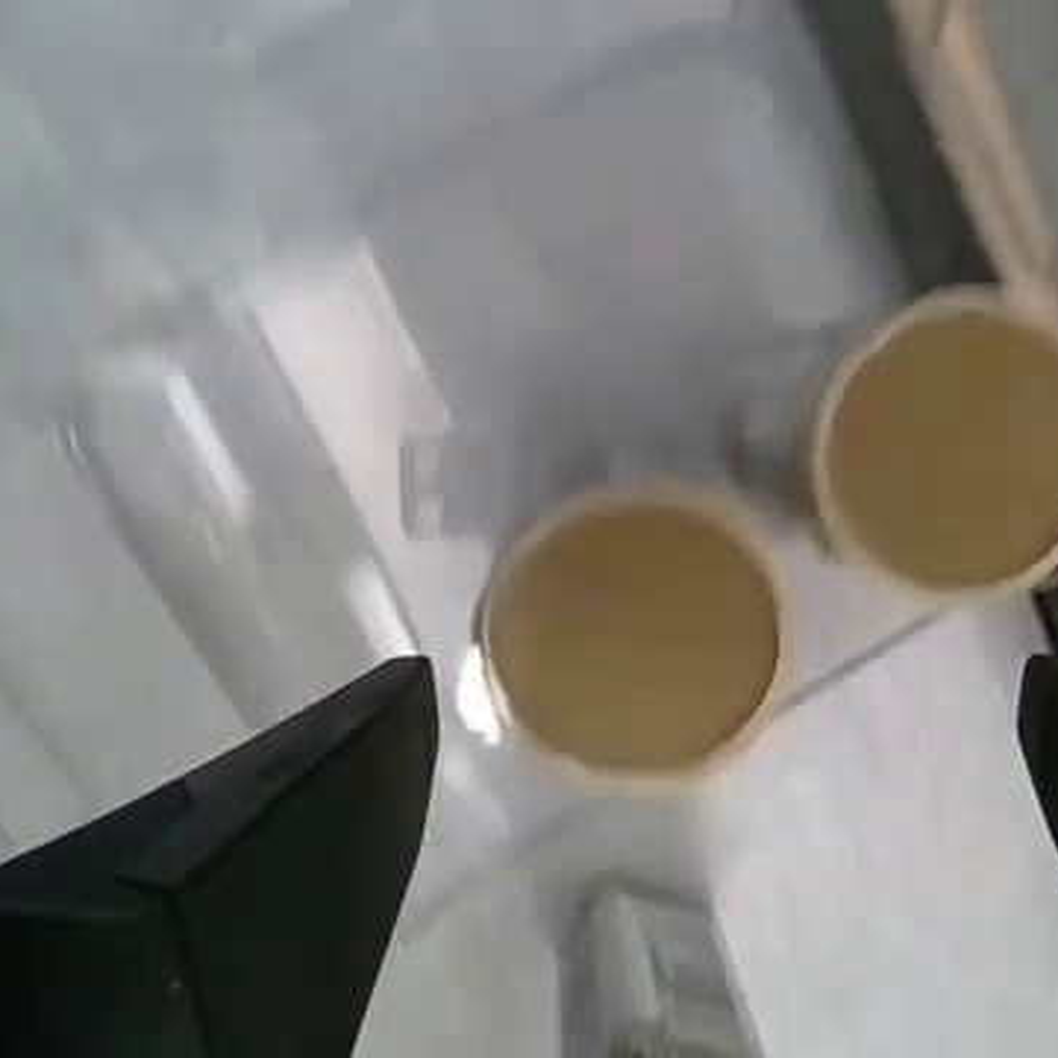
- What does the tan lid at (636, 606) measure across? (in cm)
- 5.4 cm wide.
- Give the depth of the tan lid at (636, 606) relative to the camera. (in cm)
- About 17.5 cm from the camera.
